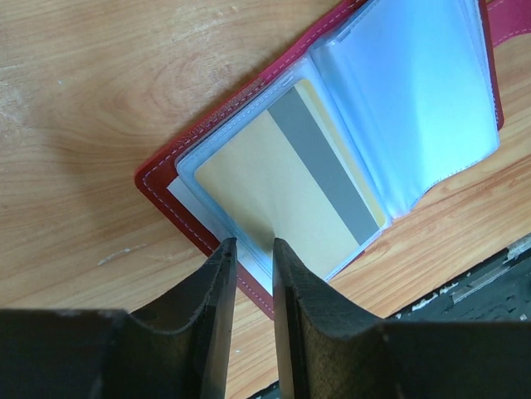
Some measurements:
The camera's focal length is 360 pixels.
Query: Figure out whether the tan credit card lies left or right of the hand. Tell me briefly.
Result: Right for the tan credit card.
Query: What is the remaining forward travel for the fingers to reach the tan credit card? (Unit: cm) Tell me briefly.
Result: About 1.6 cm, forward only.
